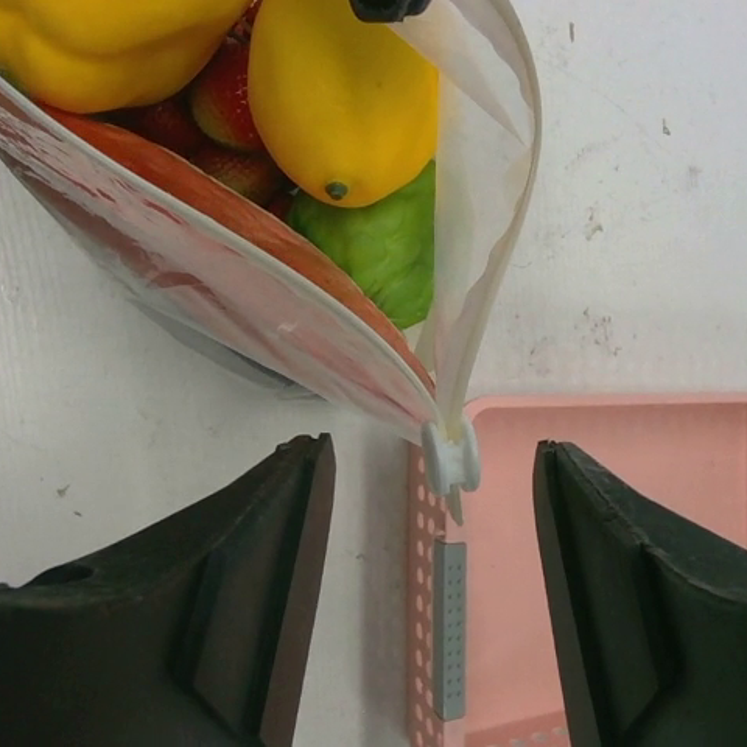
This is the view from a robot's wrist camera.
Input: Is the closest approach of the TCP's axis to the lemon within 0.9 inches? (yes/no)
Output: No.
Input: Compute the distance along the gripper's forward axis from the finger tips to the lemon. I need it in inches. A rough figure will do. Tell me briefly.
Output: To be level with the lemon, the gripper must still advance 4 inches.
